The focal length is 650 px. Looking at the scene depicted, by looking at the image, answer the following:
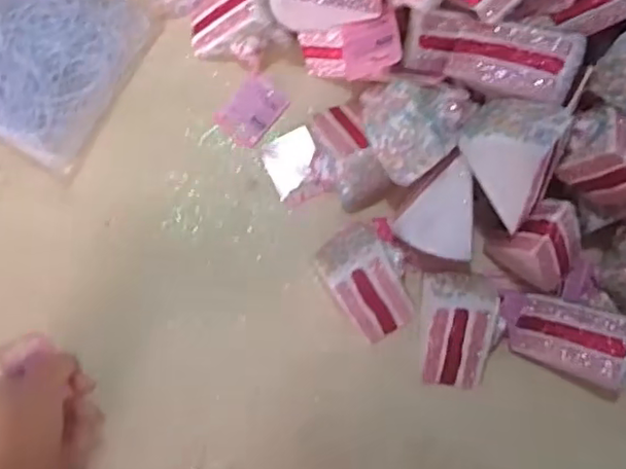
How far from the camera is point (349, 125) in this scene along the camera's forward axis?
1.868 feet

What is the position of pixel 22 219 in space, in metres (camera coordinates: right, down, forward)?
(-0.262, -0.015, 0.588)

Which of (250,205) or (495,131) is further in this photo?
(250,205)

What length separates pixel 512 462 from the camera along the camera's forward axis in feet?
2.34

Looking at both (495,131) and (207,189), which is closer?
(495,131)

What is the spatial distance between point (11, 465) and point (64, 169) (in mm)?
249

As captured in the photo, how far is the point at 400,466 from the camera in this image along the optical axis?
56.9 centimetres

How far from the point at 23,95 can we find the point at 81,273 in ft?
0.55

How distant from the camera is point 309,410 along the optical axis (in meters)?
0.57

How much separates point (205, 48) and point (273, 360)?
287mm

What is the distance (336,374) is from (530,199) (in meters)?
0.22

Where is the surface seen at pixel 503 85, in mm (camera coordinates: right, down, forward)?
(143, -113, 483)

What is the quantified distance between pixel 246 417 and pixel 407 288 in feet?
0.57

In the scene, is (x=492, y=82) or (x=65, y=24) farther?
(x=65, y=24)

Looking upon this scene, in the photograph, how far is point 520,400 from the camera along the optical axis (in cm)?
70.2

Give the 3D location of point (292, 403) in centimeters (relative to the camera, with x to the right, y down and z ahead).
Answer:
(-1.7, 14.1, 57.4)

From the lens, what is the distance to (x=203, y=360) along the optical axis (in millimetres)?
575

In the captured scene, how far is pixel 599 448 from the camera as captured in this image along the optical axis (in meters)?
0.66

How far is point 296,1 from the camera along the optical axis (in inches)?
19.94

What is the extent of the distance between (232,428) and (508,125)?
33.3 centimetres

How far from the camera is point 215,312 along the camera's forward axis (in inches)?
22.77
